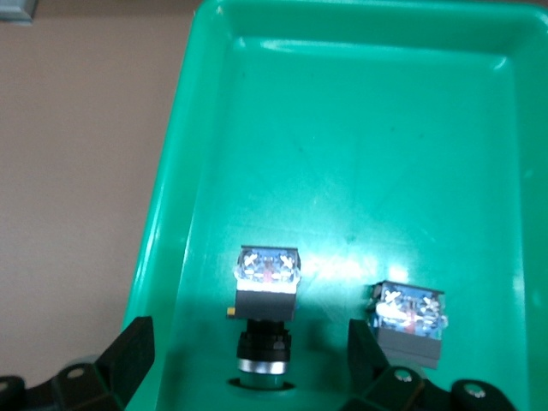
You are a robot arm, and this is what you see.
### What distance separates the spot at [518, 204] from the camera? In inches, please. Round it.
8 inches

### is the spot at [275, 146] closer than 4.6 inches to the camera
no

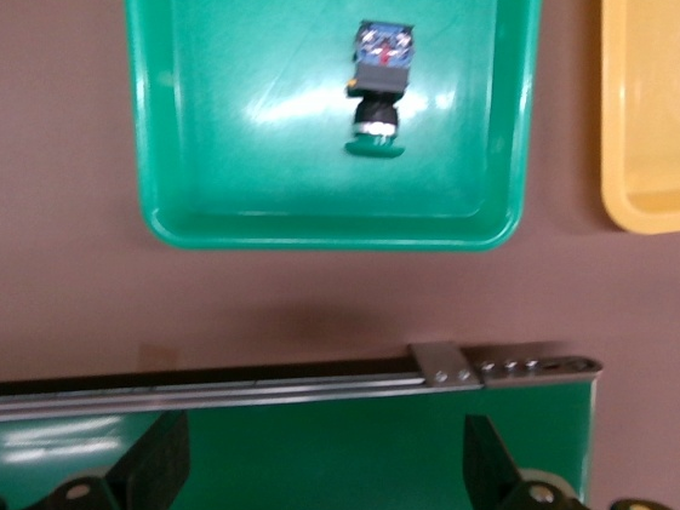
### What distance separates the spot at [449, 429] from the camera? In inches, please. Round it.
12 inches

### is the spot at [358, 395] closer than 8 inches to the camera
no

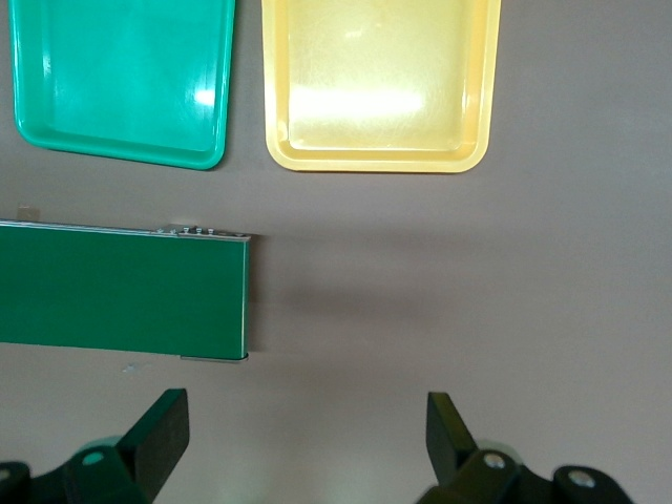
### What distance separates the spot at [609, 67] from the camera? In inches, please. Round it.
19 inches

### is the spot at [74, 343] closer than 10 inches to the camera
no

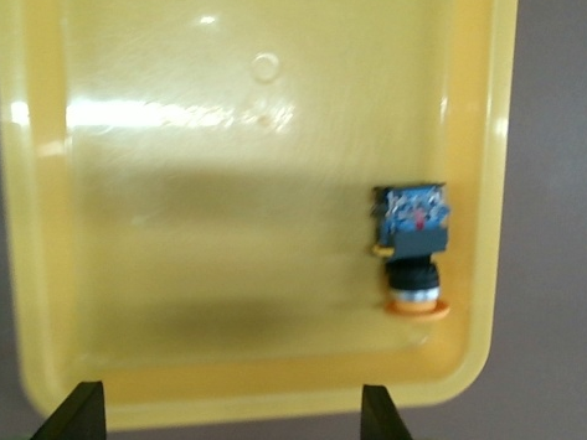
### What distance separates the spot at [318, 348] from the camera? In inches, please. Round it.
12 inches

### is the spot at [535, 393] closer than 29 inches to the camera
yes

